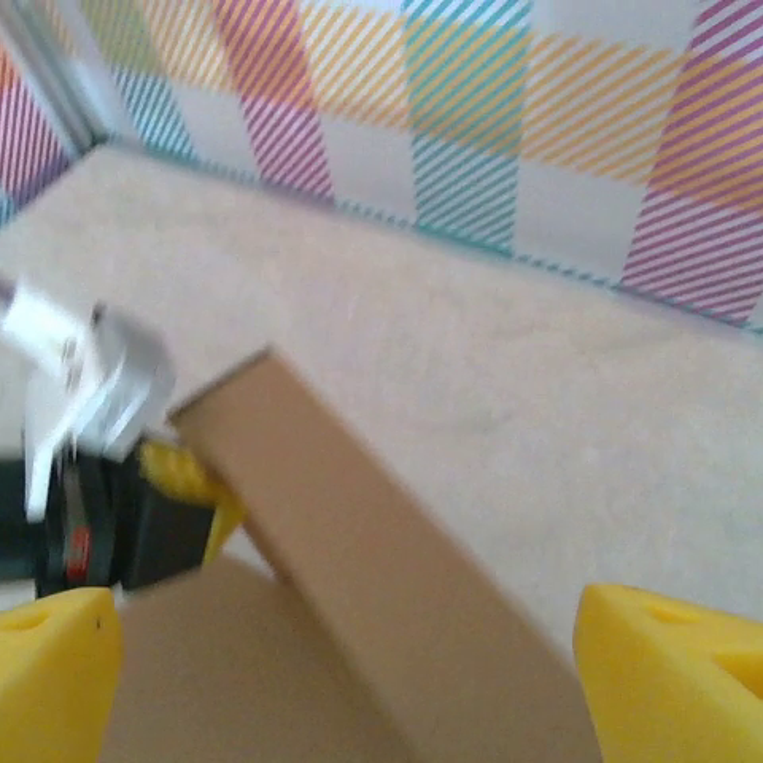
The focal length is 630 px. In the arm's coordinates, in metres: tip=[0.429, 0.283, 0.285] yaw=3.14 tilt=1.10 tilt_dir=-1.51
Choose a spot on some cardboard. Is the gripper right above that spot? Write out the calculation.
Cardboard: at (383, 650)
Going straight down, the gripper lands at: (394, 723)
Offset right in the picture ≈ -0.002 m
Offset up in the picture ≈ 0.019 m
Picture right, in the arm's axes = (cos(yaw), sin(yaw)) = (cos(3.14), sin(3.14)) = (-1.000, 0.002)
Picture up, in the arm's axes = (-sin(yaw), cos(yaw)) = (-0.002, -1.000)
Move = offset right × picture right + offset up × picture up = -0.002 × (-1.000, 0.002) + 0.019 × (-0.002, -1.000) = (0.002, -0.019) m
Target = tip + move = (0.429, 0.283) + (0.002, -0.019) = (0.431, 0.264) m
Distance to move = √(0.002² + (-0.019)²) = 0.019 m
Lined up (within 0.02 m)? 0.019 < 0.02, so yes
